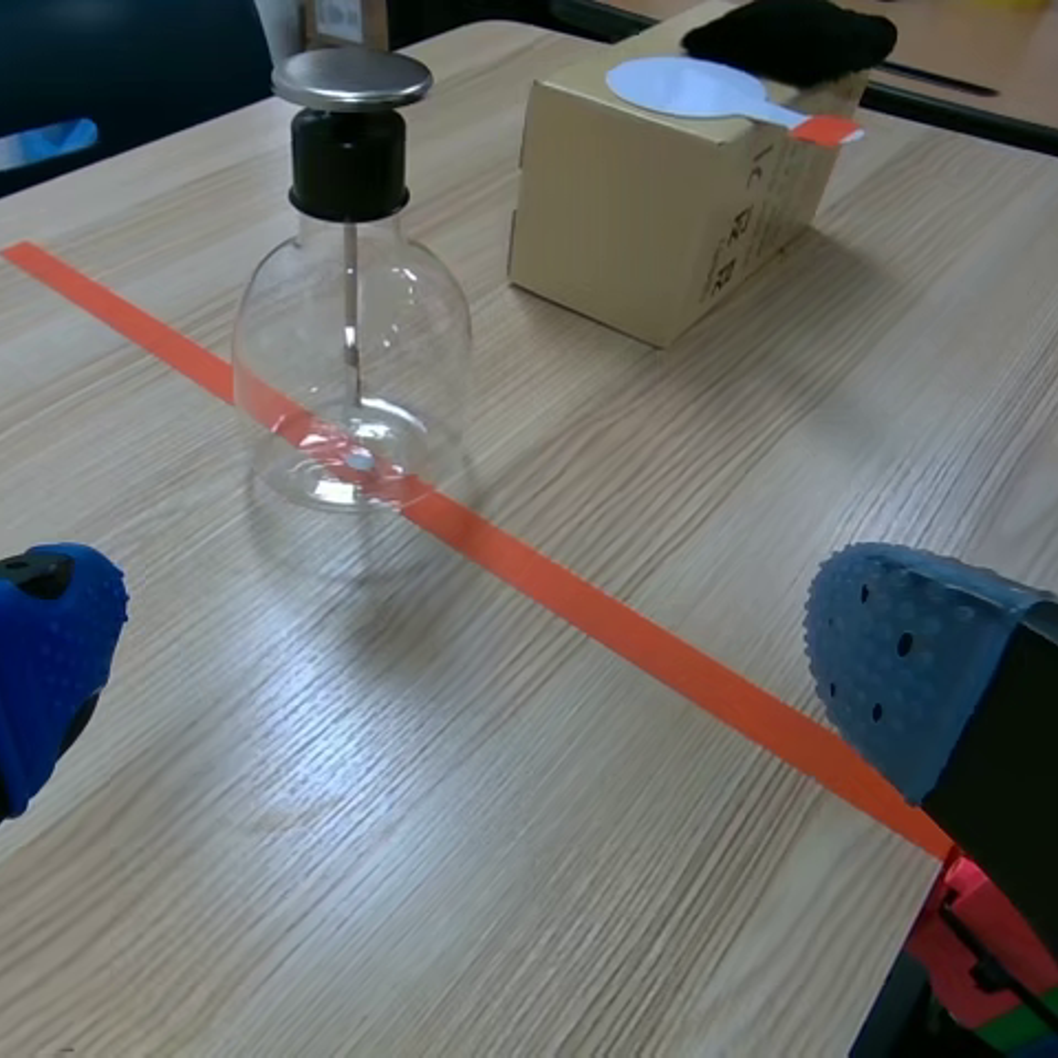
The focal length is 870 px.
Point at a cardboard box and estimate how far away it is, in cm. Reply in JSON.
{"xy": [649, 210], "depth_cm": 38.9}
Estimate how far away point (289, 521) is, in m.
0.347
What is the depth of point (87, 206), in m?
0.524
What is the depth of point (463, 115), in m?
0.609
